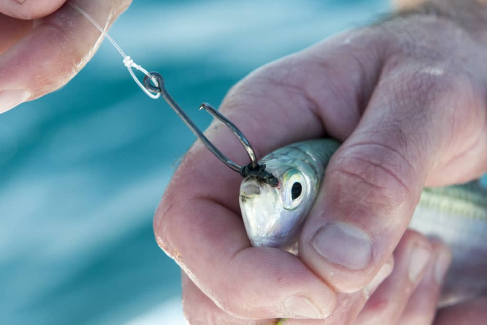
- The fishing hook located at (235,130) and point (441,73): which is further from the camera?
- point (441,73)
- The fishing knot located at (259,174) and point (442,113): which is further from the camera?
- point (442,113)
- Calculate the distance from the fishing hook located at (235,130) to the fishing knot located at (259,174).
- roughly 0.6 inches
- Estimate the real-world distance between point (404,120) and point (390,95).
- roughly 0.7 inches
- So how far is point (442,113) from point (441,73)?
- roughly 0.9 inches
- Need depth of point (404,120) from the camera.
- roughly 10.6 inches
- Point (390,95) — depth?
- roughly 11.2 inches
